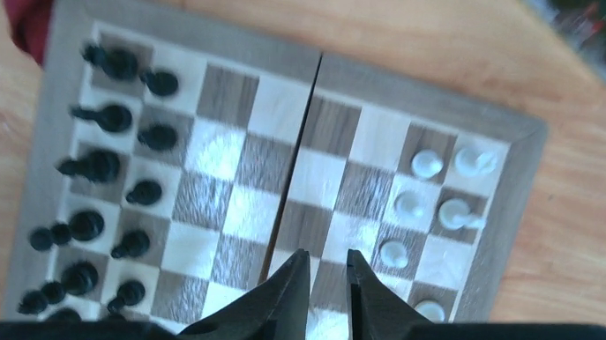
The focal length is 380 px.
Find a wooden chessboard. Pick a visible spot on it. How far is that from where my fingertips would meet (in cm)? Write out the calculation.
Where the fingertips would meet: pixel (327, 259), depth ≈ 14.9 cm
Wooden chessboard: pixel (303, 125), depth ≈ 21.8 cm
Ahead = object depth − fingertip depth = 21.8 − 14.9 = 6.9 cm
Right of the fingertips ≈ -1.7 cm
Down from the fingertips ≈ -6.8 cm
Distance = √(ahead² + right² + down²) = √(6.9² + (-1.7)² + (-6.8)²) = 9.8 cm
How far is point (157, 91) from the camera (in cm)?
20.4
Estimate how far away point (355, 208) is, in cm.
22.5
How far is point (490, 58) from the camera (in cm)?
24.4
